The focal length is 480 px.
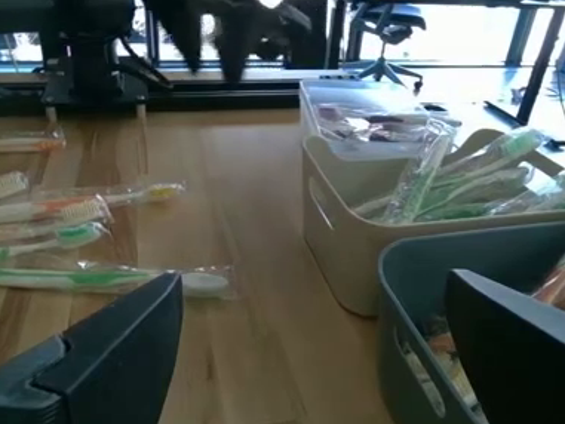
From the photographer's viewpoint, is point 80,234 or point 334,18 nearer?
point 80,234

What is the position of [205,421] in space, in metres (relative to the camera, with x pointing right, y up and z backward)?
(-0.041, -0.111, -0.255)

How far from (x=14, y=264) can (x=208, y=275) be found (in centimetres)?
14.2

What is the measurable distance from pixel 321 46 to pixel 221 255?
2.811 m

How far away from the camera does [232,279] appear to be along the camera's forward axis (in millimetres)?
355

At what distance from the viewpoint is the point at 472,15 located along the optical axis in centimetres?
351.7

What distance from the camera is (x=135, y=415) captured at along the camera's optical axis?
0.258 feet

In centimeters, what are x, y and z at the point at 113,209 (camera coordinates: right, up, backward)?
(-14.9, 0.2, -42.4)

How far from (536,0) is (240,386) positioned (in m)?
2.741

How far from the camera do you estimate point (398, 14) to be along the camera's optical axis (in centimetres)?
282.2

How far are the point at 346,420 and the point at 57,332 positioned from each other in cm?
18.2

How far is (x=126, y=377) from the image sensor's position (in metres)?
0.075

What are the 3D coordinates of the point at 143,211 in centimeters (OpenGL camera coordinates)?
(-12.3, 0.1, -42.5)

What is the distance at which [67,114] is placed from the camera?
0.598 metres

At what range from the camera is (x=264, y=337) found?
30.9 cm

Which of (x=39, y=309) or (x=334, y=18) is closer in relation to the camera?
(x=39, y=309)

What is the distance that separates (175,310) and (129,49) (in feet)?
1.935

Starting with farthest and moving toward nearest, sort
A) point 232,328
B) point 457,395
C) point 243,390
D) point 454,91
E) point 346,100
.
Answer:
point 454,91, point 346,100, point 232,328, point 243,390, point 457,395

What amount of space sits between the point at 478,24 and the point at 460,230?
382.2 centimetres

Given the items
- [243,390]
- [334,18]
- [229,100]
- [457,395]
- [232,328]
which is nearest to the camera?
[457,395]

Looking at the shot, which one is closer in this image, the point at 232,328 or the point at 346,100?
the point at 232,328

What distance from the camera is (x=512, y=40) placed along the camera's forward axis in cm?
368.4

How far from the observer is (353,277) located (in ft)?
1.029
